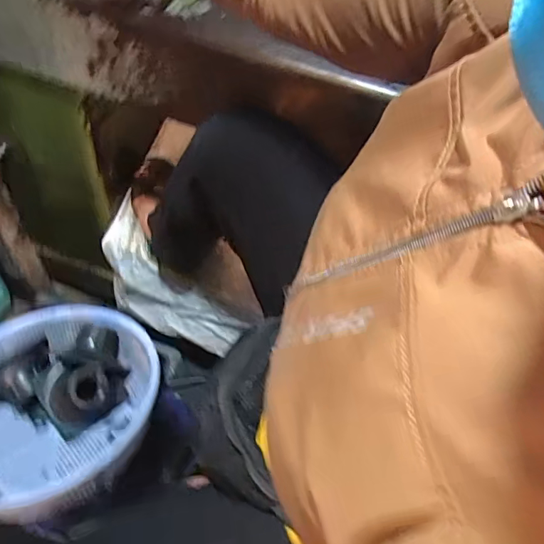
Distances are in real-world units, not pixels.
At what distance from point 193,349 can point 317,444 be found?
906 millimetres

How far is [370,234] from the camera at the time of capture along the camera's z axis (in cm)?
24.6

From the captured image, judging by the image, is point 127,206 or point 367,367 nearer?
point 367,367

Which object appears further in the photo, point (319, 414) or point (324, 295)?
point (324, 295)

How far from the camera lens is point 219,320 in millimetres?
1000

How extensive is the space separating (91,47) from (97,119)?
0.559 feet

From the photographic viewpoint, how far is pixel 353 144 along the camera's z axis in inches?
24.10

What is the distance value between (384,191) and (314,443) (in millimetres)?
131

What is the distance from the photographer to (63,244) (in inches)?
42.32

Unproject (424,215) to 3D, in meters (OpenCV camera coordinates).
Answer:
(0.067, -0.025, 0.205)

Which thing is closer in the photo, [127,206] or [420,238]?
[420,238]

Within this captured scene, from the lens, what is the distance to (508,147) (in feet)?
0.57

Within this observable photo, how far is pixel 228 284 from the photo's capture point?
0.94 metres

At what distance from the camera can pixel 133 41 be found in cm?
59.5

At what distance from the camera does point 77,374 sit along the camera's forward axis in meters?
0.60

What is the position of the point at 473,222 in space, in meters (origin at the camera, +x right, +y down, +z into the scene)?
(0.078, -0.020, 0.182)

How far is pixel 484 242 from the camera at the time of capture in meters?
0.17

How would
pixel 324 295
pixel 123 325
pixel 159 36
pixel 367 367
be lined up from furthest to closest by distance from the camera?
pixel 123 325, pixel 159 36, pixel 324 295, pixel 367 367

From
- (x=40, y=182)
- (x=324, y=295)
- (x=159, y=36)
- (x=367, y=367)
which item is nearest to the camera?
(x=367, y=367)

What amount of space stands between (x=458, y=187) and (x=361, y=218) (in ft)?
0.26

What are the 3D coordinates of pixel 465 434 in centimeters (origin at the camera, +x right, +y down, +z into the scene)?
(5.9, 4.8, 14.9)

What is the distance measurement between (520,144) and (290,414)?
157 mm
